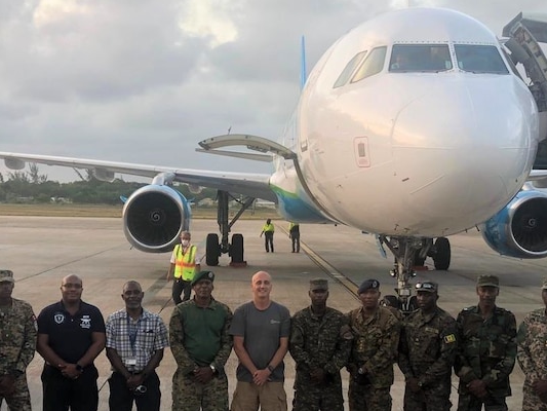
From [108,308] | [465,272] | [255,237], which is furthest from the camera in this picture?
[255,237]

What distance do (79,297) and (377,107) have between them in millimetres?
4098

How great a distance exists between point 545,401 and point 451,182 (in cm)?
287

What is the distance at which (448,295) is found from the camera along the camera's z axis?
1498 centimetres

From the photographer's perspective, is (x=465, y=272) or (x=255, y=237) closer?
(x=465, y=272)

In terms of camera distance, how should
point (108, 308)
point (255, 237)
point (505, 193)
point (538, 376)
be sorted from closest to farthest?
point (538, 376)
point (505, 193)
point (108, 308)
point (255, 237)

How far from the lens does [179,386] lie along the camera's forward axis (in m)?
5.05

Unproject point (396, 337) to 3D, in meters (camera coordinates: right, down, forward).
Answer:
(0.83, 0.89, 4.96)

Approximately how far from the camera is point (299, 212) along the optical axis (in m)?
16.7

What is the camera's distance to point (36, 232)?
115 feet

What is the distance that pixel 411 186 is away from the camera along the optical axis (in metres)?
7.40

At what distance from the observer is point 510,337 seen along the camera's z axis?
15.8ft

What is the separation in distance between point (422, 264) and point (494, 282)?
15383mm

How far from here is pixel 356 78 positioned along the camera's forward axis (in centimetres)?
891

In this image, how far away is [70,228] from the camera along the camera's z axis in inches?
1587

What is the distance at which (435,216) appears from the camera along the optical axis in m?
7.66

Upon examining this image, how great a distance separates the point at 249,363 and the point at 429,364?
1.21 metres

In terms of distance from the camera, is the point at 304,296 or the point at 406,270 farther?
the point at 304,296

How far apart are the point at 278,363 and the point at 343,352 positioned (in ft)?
1.47

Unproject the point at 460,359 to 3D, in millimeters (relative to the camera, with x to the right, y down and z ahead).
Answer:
(1247, 1025, 4922)

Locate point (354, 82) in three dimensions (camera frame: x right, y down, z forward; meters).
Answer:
(0.95, -1.42, 8.87)

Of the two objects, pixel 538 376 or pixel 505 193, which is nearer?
pixel 538 376

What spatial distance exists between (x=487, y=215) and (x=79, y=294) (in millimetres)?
4562
